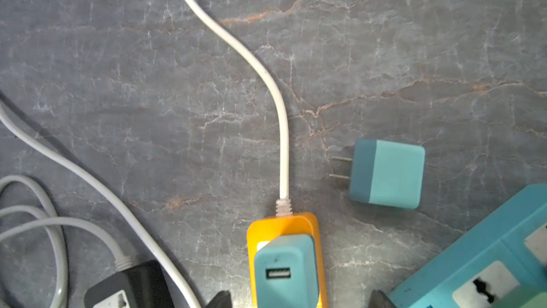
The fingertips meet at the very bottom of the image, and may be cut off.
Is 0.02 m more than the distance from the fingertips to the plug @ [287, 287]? yes
